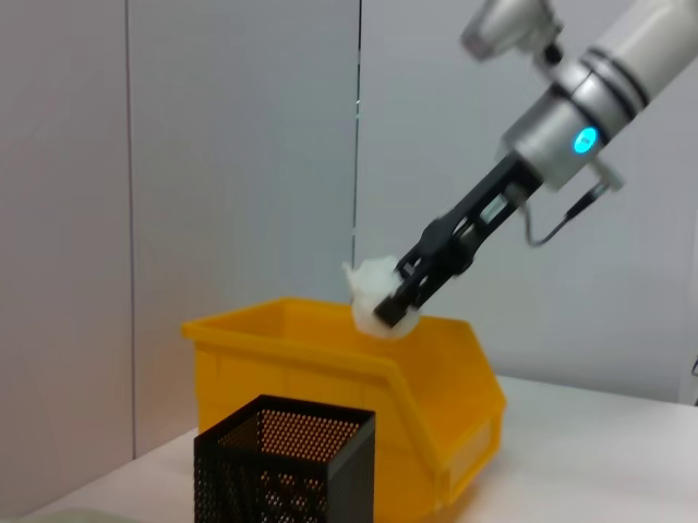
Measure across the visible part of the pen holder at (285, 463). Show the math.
Real size: about 9.5 cm
Edge pixels: (194, 459), (374, 459)
Size in pixels = 374 - 194 = 180 px
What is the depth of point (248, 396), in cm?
49.5
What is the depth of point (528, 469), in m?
0.56
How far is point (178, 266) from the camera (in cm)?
58.6
